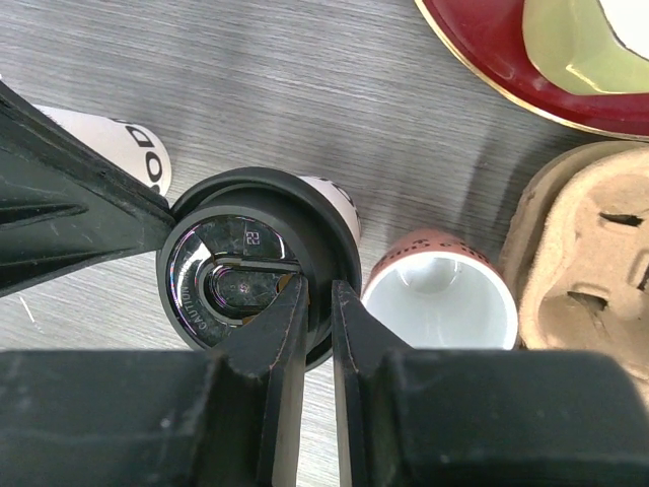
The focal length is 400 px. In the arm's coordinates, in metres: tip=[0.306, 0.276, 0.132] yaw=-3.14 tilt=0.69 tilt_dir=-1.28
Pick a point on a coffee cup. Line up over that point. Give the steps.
Coffee cup: at (436, 291)
Where the gripper would land: (318, 290)
Error right in the image ≈ 0.050 m
Error up in the image ≈ -0.035 m
Image right, in the arm's axes = (cos(yaw), sin(yaw)) = (cos(-3.14), sin(-3.14)) = (-1.000, -0.002)
Image up, in the arm's axes = (-sin(yaw), cos(yaw)) = (0.002, -1.000)
Move = error right × image right + error up × image up = 0.050 × (-1.000, -0.002) + (-0.035) × (0.002, -1.000) = (-0.050, 0.035) m
Goal = tip + move = (0.306, 0.276) + (-0.050, 0.035) = (0.256, 0.311) m
Distance to move = √((-0.050)² + 0.035²) = 0.061 m
Lined up to begin with (within 0.02 m)? 0.061 ≥ 0.02, so no
